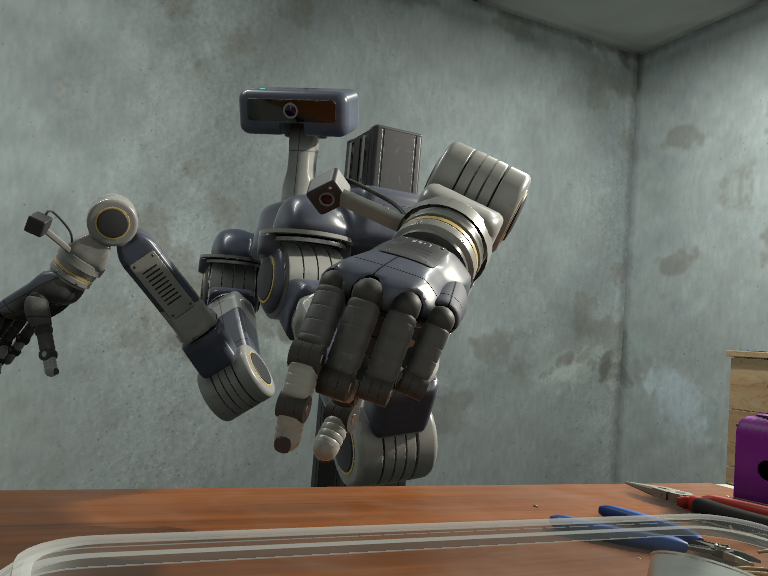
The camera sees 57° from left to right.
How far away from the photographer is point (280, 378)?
290.2 centimetres

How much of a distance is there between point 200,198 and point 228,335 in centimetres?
185.8

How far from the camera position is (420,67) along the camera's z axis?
3243mm

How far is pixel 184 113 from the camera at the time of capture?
9.103 feet

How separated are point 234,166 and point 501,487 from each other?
245.1cm

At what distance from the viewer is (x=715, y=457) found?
3123 mm

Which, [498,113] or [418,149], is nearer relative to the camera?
[418,149]

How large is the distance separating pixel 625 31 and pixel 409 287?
3.66m

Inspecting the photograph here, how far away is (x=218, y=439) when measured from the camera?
2.78 m

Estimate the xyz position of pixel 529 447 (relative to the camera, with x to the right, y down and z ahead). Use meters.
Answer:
(0.712, 0.780, 3.427)

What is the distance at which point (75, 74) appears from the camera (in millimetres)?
2609

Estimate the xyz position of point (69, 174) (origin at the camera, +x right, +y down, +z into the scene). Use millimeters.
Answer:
(-1162, -419, 2587)

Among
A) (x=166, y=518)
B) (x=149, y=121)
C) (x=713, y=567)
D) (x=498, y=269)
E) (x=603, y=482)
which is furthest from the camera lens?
(x=603, y=482)

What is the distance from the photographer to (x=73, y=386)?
2567 millimetres

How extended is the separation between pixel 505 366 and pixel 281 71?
66.97 inches

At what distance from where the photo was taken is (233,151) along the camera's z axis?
285.3 cm

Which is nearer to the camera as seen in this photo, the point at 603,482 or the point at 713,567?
the point at 713,567

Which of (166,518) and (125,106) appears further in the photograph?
(125,106)

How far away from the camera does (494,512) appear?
1.660ft

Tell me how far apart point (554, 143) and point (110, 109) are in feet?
6.92

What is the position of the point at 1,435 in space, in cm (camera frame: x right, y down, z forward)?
(-134.5, 51.8, 246.2)

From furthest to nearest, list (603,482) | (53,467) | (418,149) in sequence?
(603,482), (53,467), (418,149)

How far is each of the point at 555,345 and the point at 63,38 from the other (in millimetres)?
2554
